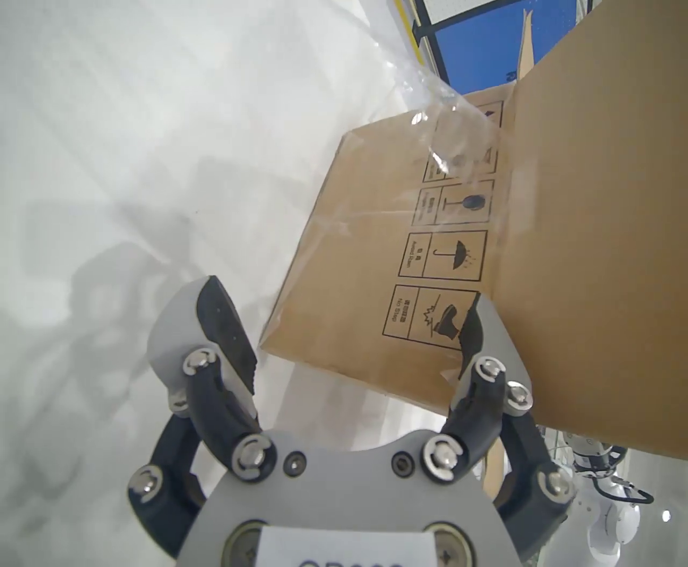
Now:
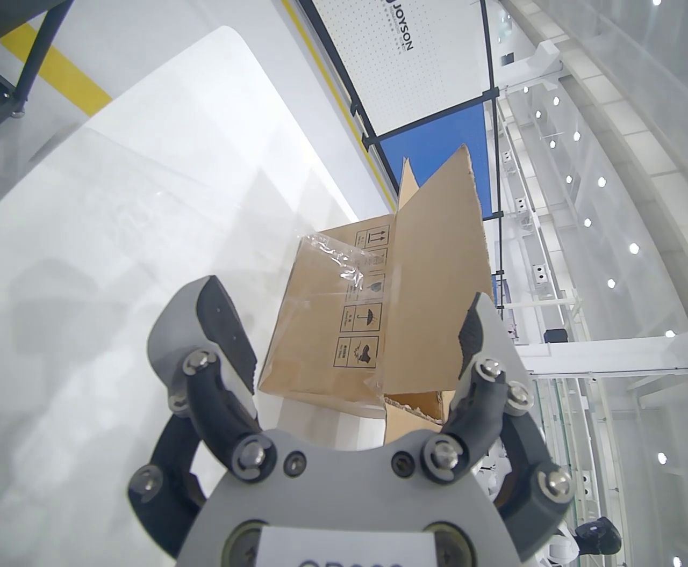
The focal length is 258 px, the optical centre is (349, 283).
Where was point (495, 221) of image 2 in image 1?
hidden
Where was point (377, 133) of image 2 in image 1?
[433, 20]
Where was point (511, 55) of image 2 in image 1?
out of view
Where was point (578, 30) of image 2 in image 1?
out of view
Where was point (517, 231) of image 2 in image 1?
hidden
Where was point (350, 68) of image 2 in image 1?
out of view
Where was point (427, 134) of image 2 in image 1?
[499, 24]
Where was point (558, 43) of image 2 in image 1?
out of view
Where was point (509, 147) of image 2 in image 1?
hidden
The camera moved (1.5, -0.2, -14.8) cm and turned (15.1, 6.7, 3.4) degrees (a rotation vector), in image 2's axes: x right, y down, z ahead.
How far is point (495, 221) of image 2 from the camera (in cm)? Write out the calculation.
Same point in image 1: hidden, so can't triangulate
Estimated depth: about 305.8 cm
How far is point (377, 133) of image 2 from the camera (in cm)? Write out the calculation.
Same point in image 1: (433, 20)
Lens distortion: too large to triangulate
Estimated depth: about 230.0 cm
